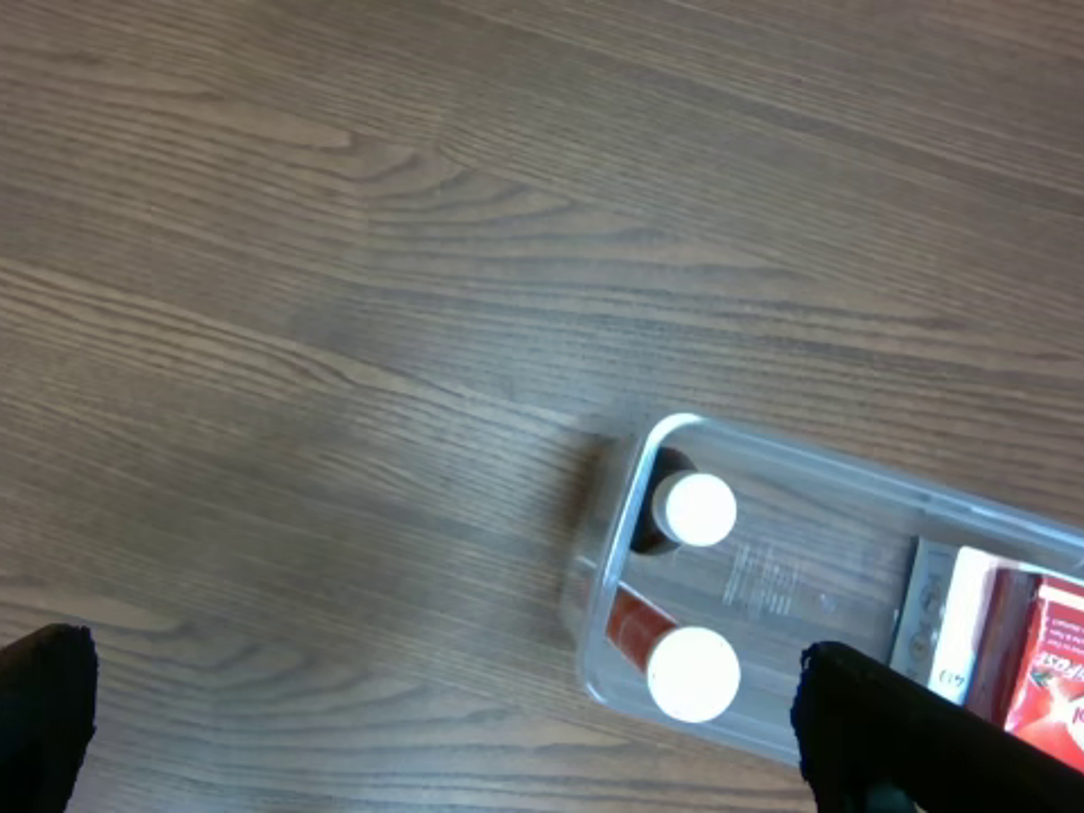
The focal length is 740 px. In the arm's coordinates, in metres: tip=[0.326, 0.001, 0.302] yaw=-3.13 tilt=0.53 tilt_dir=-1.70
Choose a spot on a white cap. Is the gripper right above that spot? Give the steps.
White cap: pixel (694, 667)
Where the gripper would land: (395, 507)
Offset right in the image ~ 0.106 m
Offset up in the image ~ -0.047 m
Image right, in the arm's axes = (cos(yaw), sin(yaw)) = (cos(-3.13), sin(-3.13)) = (-1.000, -0.012)
Image up, in the arm's axes = (-sin(yaw), cos(yaw)) = (0.012, -1.000)
Move = offset right * image right + offset up * image up = 0.106 * (-1.000, -0.012) + (-0.047) * (0.012, -1.000) = (-0.107, 0.046) m
New position = tip + move = (0.326, 0.001) + (-0.107, 0.046) = (0.219, 0.047) m
Distance to move = sqrt((-0.107)**2 + 0.046**2) = 0.116 m
Lined up (within 0.02 m)? 0.116 >= 0.02, so no
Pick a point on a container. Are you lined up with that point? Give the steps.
Container: pixel (825, 567)
Where the gripper would land: (395, 507)
Offset right in the image ~ 0.245 m
Offset up in the image ~ -0.033 m
Image right, in the arm's axes = (cos(yaw), sin(yaw)) = (cos(-3.13), sin(-3.13)) = (-1.000, -0.012)
Image up, in the arm's axes = (-sin(yaw), cos(yaw)) = (0.012, -1.000)
Move = offset right * image right + offset up * image up = 0.245 * (-1.000, -0.012) + (-0.033) * (0.012, -1.000) = (-0.245, 0.030) m
New position = tip + move = (0.326, 0.001) + (-0.245, 0.030) = (0.081, 0.031) m
Distance to move = sqrt((-0.245)**2 + 0.030**2) = 0.247 m
Lined up (within 0.02 m)? 0.247 >= 0.02, so no
